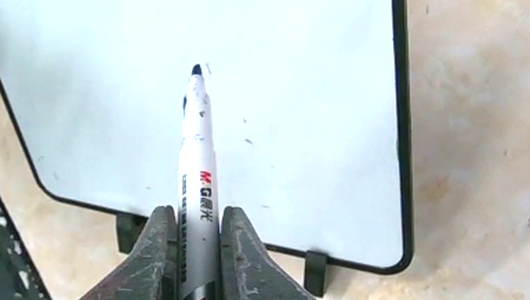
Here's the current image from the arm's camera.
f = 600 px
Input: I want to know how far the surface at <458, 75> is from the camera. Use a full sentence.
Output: The surface at <458, 75> lies at roughly 15.8 inches from the camera.
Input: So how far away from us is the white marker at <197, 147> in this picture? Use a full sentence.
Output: From the viewpoint of this photo, the white marker at <197, 147> is 6.1 inches away.
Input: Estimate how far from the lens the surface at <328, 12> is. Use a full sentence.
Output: In camera coordinates, the surface at <328, 12> has a depth of 10.9 inches.
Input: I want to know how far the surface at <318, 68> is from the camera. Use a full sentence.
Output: Seen from the camera, the surface at <318, 68> lies at a depth of 11.6 inches.
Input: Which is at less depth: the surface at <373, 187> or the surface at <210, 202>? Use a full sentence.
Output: The surface at <373, 187> and the surface at <210, 202> differ in depth, and the closer of them is the surface at <210, 202>.
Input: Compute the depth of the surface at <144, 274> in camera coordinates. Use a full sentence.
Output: Measured from the camera, the surface at <144, 274> is 3.7 inches away.
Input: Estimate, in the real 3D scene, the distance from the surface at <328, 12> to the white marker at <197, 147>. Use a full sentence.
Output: The actual distance between the surface at <328, 12> and the white marker at <197, 147> is close to 5.8 inches.
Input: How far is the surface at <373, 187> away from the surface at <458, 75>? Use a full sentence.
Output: The straight-line distance between the surface at <373, 187> and the surface at <458, 75> is 4.9 inches.
